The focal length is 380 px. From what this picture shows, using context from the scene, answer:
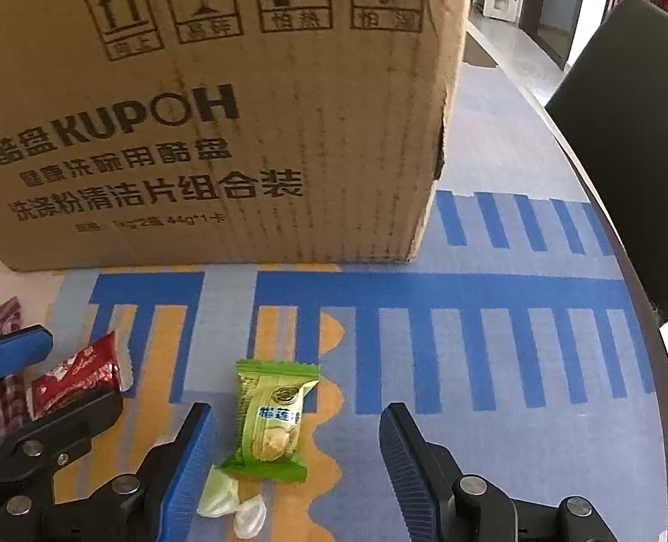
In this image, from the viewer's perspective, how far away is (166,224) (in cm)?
14.4

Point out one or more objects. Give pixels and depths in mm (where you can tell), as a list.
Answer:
- green durian candy packet [270,418]: 119 mm
- dark chair [665,143]

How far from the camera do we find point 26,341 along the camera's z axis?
0.413ft

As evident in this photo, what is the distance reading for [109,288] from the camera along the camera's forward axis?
0.552 feet

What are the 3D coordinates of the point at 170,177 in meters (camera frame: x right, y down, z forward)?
(-0.056, -0.034, 0.122)

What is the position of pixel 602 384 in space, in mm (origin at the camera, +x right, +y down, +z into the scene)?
(124, 47, 136)

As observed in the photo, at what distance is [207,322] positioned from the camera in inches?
6.19

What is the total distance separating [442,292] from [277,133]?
99 mm

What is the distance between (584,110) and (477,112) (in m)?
0.44

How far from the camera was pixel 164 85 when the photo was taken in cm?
9.0

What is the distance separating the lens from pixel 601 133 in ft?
1.57

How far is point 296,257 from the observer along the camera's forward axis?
16.7cm

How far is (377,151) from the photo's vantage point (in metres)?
0.11

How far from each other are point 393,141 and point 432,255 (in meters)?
0.08

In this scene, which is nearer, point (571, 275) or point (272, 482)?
point (272, 482)

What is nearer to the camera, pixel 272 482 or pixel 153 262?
pixel 272 482

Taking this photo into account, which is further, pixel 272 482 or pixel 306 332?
pixel 306 332

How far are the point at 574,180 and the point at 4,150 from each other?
11.90 inches
